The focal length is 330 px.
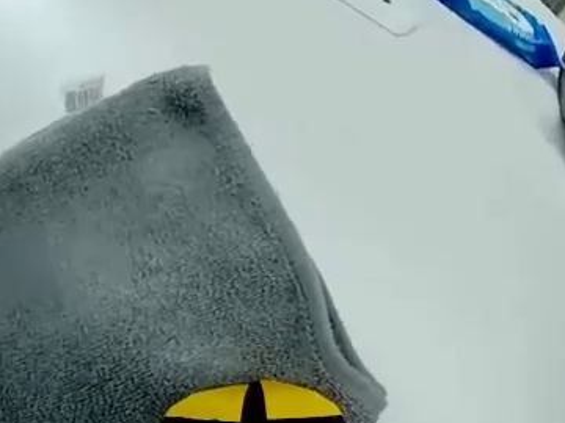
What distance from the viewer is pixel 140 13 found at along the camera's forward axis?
0.613ft

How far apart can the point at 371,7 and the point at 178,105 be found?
0.191 m

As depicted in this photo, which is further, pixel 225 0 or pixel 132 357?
pixel 225 0

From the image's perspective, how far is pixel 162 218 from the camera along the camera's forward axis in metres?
0.126

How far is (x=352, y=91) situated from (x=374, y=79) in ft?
0.076

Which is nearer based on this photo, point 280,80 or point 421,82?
point 280,80

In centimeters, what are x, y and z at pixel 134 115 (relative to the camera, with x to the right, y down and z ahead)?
(-7.0, -4.8, 14.4)

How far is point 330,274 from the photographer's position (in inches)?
5.53

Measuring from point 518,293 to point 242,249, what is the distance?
16.4cm

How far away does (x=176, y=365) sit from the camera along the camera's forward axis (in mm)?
105

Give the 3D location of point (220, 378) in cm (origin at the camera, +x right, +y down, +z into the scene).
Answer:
(-2.1, 5.9, 10.5)

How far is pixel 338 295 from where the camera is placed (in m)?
0.138

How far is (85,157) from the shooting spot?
0.131 metres

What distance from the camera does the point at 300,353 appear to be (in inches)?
4.46

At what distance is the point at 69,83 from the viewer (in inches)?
6.13

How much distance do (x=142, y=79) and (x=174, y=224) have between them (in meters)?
0.096
